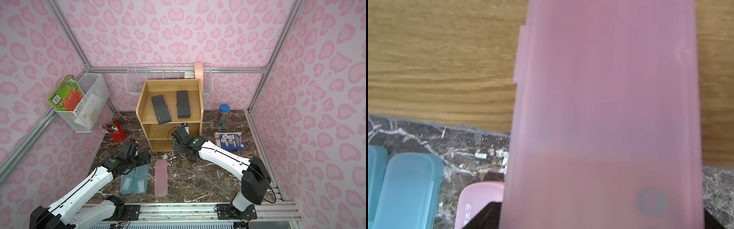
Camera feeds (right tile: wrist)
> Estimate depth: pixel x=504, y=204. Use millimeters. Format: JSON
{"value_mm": 79}
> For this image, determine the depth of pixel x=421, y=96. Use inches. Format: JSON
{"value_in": 5.2}
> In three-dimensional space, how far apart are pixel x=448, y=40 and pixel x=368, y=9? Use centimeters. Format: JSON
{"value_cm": 6.8}
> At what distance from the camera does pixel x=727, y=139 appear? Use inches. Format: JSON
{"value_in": 3.1}
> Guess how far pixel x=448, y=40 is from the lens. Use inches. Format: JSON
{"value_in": 5.2}
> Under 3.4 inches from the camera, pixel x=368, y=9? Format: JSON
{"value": false}
